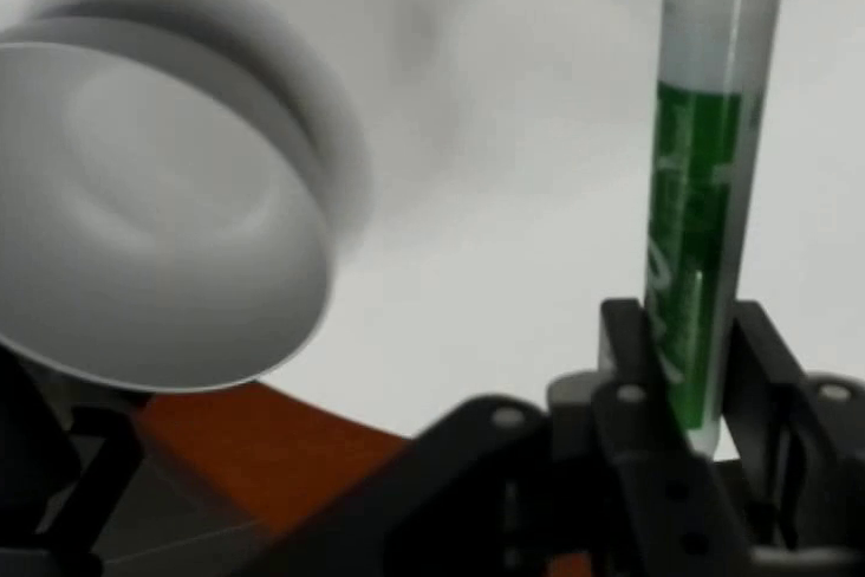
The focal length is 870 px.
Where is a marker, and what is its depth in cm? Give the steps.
Pixel: (709, 141)
Opposite edges: (650, 198), (748, 212)
Apparent size = √((748 - 650)² + (212 - 198)²) = 99 px
Actual size ≈ 1.5 cm
Depth = focal length · actual size / apparent size = 870 · 1.5 / 99 = 13.2 cm
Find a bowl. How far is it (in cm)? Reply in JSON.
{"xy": [101, 214], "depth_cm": 40.7}
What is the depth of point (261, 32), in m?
0.346
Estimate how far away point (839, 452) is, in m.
0.109
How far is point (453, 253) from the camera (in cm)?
42.2
